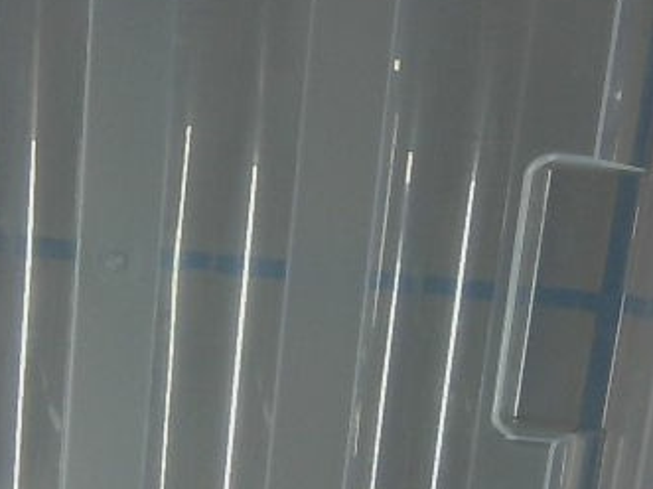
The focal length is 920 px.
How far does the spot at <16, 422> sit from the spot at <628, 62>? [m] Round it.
0.35
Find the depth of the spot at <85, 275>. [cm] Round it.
45
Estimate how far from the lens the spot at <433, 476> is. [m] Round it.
0.48
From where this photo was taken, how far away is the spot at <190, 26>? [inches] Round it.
17
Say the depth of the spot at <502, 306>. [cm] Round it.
46
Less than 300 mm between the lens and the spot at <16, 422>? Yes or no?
No.
